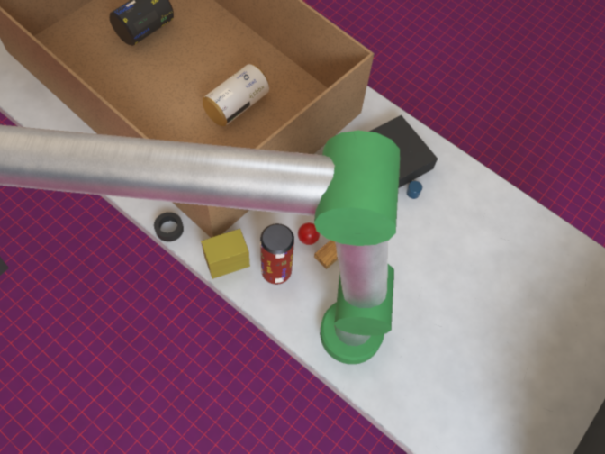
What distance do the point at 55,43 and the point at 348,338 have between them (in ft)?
2.796

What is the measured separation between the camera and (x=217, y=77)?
4.120 feet

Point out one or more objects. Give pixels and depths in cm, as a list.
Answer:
- can (236, 95): 116.1 cm
- ball (308, 233): 106.7 cm

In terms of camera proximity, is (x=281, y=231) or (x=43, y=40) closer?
(x=281, y=231)

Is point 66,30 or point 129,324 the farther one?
point 129,324

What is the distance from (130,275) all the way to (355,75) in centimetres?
110.2

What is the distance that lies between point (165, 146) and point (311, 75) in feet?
2.344

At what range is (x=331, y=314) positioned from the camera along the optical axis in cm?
100.6

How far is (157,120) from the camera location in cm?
120.1

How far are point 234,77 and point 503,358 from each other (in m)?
0.706

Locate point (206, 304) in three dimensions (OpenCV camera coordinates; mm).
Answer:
(-288, 232, 1869)

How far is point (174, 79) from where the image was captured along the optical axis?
4.091ft

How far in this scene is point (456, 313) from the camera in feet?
3.458

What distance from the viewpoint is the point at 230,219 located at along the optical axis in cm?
108.4

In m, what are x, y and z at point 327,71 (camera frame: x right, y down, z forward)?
(0.049, -0.307, 1.219)

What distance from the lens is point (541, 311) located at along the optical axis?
1063mm

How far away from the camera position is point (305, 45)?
1213mm
